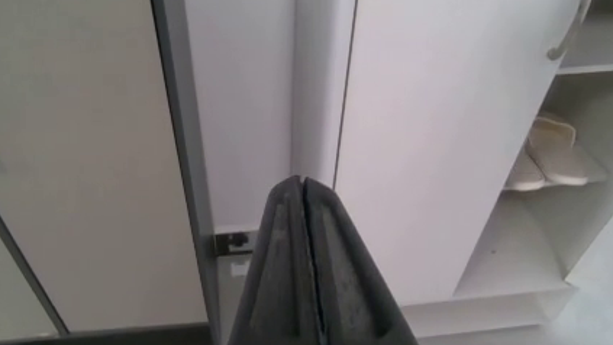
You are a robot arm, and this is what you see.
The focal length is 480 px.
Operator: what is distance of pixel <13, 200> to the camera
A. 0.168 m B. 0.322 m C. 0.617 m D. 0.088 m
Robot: C
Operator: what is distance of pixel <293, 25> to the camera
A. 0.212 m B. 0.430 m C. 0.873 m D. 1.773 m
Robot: C
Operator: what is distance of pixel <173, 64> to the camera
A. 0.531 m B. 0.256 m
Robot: A
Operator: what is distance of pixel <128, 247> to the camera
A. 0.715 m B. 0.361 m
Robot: A
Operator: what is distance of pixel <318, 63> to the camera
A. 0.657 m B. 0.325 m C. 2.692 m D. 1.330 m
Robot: A
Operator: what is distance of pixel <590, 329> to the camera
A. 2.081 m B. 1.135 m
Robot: B
